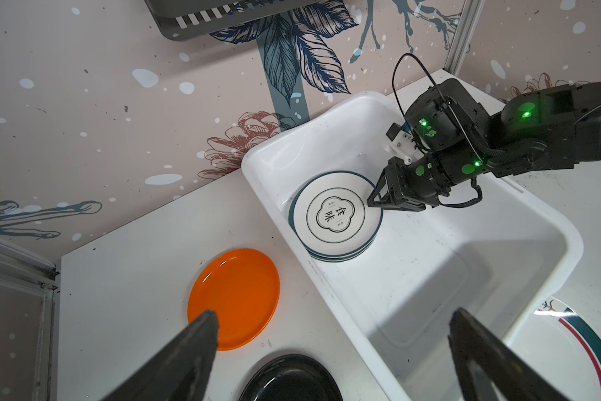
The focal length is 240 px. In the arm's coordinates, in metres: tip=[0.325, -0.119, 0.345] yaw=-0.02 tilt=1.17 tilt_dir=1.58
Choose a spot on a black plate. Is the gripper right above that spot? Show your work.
Black plate: at (288, 379)
Where the gripper would land: (342, 379)
Error right in the image ≈ -0.076 m
Error up in the image ≈ 0.000 m
Image right, in the arm's axes = (cos(yaw), sin(yaw)) = (cos(-0.02), sin(-0.02)) = (1.000, -0.020)
Image up, in the arm's axes = (-sin(yaw), cos(yaw)) = (0.020, 1.000)
Move = error right · image right + error up · image up = -0.076 · (1.000, -0.020) + 0.000 · (0.020, 1.000) = (-0.076, 0.002) m
Target = tip + move = (0.325, -0.119) + (-0.076, 0.002) = (0.249, -0.117) m
Length of the move = √((-0.076)² + 0.002²) = 0.076 m
Lined up (within 0.02 m)? 0.076 ≥ 0.02, so no
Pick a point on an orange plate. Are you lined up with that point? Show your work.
Orange plate: at (233, 295)
Where the gripper would land: (342, 379)
Error right in the image ≈ -0.183 m
Error up in the image ≈ 0.108 m
Image right, in the arm's axes = (cos(yaw), sin(yaw)) = (cos(-0.02), sin(-0.02)) = (1.000, -0.020)
Image up, in the arm's axes = (-sin(yaw), cos(yaw)) = (0.020, 1.000)
Move = error right · image right + error up · image up = -0.183 · (1.000, -0.020) + 0.108 · (0.020, 1.000) = (-0.181, 0.112) m
Target = tip + move = (0.325, -0.119) + (-0.181, 0.112) = (0.144, -0.007) m
Length of the move = √((-0.181)² + 0.112²) = 0.213 m
Lined up (within 0.02 m)? 0.213 ≥ 0.02, so no
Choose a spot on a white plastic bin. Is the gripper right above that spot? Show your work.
White plastic bin: at (436, 269)
Where the gripper would land: (342, 379)
Error right in the image ≈ 0.174 m
Error up in the image ≈ 0.146 m
Image right, in the arm's axes = (cos(yaw), sin(yaw)) = (cos(-0.02), sin(-0.02)) = (1.000, -0.020)
Image up, in the arm's axes = (-sin(yaw), cos(yaw)) = (0.020, 1.000)
Move = error right · image right + error up · image up = 0.174 · (1.000, -0.020) + 0.146 · (0.020, 1.000) = (0.177, 0.143) m
Target = tip + move = (0.325, -0.119) + (0.177, 0.143) = (0.502, 0.024) m
Length of the move = √(0.177² + 0.143²) = 0.228 m
Lined up (within 0.02 m)? 0.228 ≥ 0.02, so no
